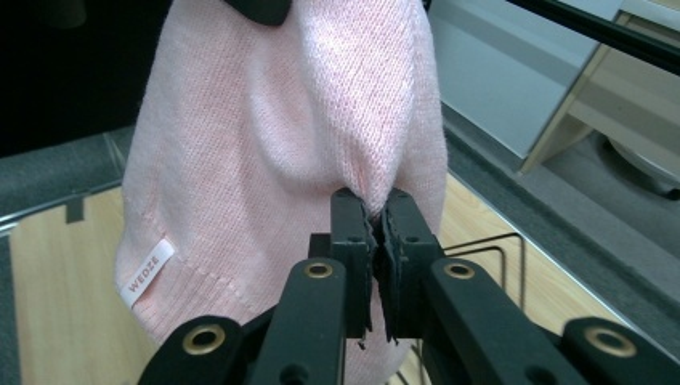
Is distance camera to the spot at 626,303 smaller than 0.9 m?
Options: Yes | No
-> No
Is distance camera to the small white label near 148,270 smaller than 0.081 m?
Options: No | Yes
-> No
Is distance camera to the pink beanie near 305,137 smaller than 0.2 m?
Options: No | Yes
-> Yes
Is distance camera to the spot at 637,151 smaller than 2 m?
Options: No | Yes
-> Yes
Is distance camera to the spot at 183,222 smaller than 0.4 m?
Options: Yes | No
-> Yes
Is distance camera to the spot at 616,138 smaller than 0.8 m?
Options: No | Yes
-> No
